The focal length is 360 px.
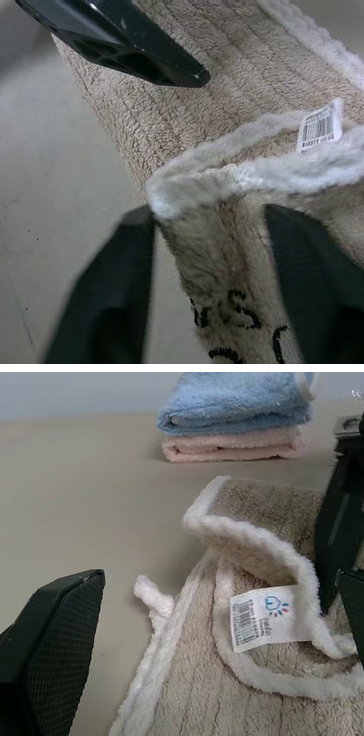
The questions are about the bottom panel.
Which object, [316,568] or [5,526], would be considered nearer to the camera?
[316,568]

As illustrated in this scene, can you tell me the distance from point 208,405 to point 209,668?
0.282 metres

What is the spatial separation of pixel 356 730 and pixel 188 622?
84 millimetres

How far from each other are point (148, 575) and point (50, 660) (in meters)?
0.148

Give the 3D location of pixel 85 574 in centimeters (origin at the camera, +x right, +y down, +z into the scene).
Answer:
(-2.6, 0.5, 9.4)

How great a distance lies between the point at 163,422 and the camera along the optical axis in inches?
14.88

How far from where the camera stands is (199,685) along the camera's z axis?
0.147 metres

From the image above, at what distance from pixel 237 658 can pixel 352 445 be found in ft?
0.346

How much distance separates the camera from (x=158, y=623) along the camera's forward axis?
0.180 metres

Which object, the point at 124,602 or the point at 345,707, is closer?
the point at 345,707

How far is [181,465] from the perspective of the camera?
37.6cm

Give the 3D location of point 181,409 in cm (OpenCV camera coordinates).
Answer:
(-0.1, -14.8, 36.0)

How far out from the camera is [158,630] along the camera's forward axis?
0.577 feet

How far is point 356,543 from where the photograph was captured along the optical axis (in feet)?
0.528

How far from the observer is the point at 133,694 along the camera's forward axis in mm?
146

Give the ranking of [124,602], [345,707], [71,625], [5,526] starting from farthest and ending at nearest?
[5,526]
[124,602]
[345,707]
[71,625]

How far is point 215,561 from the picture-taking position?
7.77 inches

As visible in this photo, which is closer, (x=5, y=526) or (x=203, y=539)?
(x=203, y=539)

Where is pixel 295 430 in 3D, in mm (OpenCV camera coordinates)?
(118, -129, 364)

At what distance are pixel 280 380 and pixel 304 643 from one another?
26.6 centimetres

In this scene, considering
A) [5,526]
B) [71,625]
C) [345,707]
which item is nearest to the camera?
[71,625]

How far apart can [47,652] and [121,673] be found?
0.098 m

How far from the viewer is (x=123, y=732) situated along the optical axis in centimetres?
13.3
